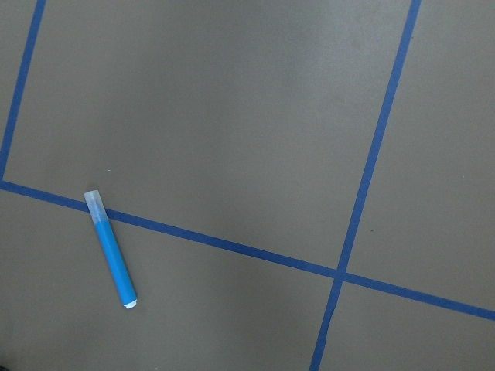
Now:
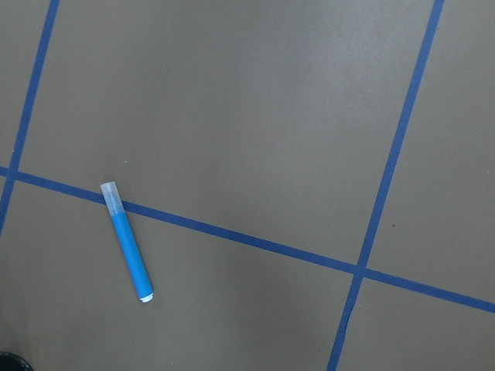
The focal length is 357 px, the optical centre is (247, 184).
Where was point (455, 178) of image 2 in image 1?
[432, 183]
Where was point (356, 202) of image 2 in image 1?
[335, 207]
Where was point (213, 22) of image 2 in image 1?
[194, 33]
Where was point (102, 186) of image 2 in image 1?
[86, 195]
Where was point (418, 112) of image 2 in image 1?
[395, 119]
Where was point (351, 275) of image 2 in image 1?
[331, 279]
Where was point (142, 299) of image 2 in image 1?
[126, 305]
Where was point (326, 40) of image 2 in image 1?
[303, 50]
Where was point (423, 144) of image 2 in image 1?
[400, 150]
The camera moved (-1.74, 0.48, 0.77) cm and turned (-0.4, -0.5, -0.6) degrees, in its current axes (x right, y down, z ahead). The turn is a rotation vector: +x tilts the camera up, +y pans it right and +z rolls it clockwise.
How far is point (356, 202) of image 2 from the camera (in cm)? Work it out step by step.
Match in image 1: (335, 207)
Lens distortion: small
Without the rotation = (335, 207) rotated by (0.4, 0.5, 0.6) degrees = (338, 205)
Shift in x = 338 - 356 = -18 px
Pixels from centre = 338 - 247 = 91 px
Depth = (focal length * move right - pixels from centre * move ahead) / shift = (357 * (-1.74) - 91 * 0.77) / (-18) = (-621.18 - 70.07) / (-18) = -691.25 / (-18) = 38.4 cm
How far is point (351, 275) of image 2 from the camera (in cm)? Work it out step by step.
Match in image 1: (331, 279)
Lens distortion: small
Without the rotation = (331, 279) rotated by (0.4, 0.5, 0.6) degrees = (333, 277)
Shift in x = 333 - 351 = -18 px
Pixels from centre = 333 - 247 = 86 px
Depth = (focal length * move right - pixels from centre * move ahead) / shift = (357 * (-1.74) - 86 * 0.77) / (-18) = (-621.18 - 66.22) / (-18) = -687.4 / (-18) = 38.2 cm
